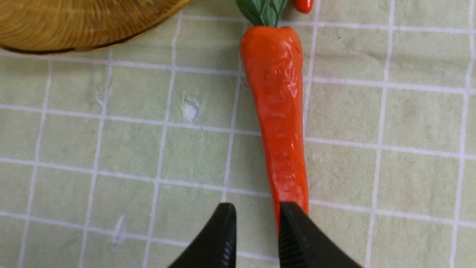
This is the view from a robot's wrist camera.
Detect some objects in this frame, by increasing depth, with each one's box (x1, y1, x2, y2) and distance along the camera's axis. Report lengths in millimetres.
orange toy carrot: [236, 0, 309, 230], 194 mm
brown wicker basket: [0, 0, 190, 55], 245 mm

